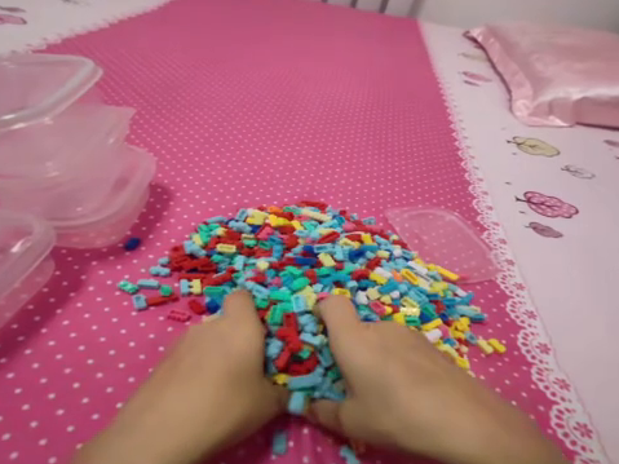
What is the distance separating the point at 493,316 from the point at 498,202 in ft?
0.764

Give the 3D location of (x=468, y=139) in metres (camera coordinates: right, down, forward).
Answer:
(0.262, -0.201, 0.647)

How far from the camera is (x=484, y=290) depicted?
36.4 centimetres

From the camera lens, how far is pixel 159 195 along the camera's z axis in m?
0.403

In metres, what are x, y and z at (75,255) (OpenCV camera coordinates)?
(-0.183, 0.024, 0.333)

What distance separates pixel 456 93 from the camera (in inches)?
32.51

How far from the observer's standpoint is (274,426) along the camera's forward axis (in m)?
0.247

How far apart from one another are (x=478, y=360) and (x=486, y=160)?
1.368 feet

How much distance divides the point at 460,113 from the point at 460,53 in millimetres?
520

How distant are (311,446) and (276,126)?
0.489 metres

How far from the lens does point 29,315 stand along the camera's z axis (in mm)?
287

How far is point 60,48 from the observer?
0.655m

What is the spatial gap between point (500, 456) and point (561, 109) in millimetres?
849

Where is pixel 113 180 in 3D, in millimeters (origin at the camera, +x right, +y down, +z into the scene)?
(-146, -51, 315)

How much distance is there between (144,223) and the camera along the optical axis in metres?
0.369

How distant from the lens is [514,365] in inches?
12.12

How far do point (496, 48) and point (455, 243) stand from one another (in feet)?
3.396

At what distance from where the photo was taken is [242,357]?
20.5cm
